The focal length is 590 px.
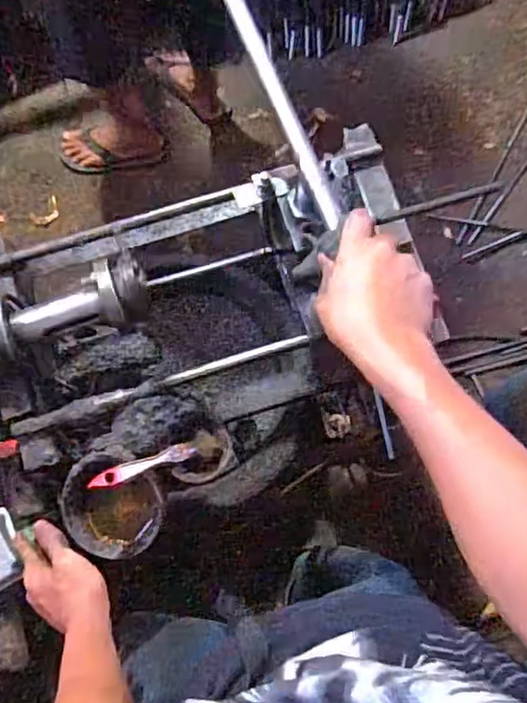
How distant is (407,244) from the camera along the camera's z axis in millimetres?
755

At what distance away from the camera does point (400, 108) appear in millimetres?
1600

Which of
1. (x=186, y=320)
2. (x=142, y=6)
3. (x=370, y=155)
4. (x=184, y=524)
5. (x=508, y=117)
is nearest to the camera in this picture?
(x=370, y=155)

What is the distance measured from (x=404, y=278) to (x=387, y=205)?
1.015 feet

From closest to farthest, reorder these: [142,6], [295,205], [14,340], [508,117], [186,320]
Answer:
1. [295,205]
2. [14,340]
3. [186,320]
4. [142,6]
5. [508,117]

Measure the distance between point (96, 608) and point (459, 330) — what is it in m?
1.160

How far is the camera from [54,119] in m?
1.468

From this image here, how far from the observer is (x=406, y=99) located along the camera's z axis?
1595 mm

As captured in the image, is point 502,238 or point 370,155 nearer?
point 370,155

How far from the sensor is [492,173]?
1.519 metres

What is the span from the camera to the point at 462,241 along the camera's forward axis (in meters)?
1.477

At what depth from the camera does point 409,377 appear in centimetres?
42.8

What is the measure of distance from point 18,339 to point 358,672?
50.4cm

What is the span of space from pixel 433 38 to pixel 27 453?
147.4 centimetres

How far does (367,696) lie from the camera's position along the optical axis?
1.048 feet

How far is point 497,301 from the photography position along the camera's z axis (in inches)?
57.34

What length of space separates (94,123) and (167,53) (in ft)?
0.788

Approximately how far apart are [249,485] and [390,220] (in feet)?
1.955

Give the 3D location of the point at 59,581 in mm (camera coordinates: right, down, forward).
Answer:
(-202, 228, 580)

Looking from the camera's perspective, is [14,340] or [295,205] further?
[14,340]

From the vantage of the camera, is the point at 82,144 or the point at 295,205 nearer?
the point at 295,205

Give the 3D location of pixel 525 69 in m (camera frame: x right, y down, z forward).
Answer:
(0.657, -0.707, 1.522)

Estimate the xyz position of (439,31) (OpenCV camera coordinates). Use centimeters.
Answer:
(45.6, -82.9, 157.5)
